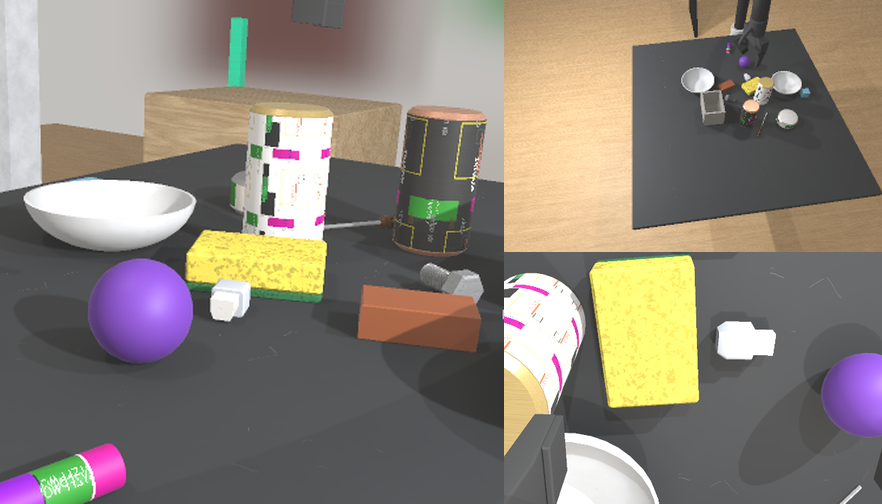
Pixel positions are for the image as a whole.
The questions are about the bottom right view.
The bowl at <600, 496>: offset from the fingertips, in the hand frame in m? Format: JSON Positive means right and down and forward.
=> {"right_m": -0.068, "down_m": 0.176, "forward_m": 0.186}
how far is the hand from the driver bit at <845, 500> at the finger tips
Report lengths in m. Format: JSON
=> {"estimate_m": 0.297}
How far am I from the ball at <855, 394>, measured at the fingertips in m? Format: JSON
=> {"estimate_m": 0.182}
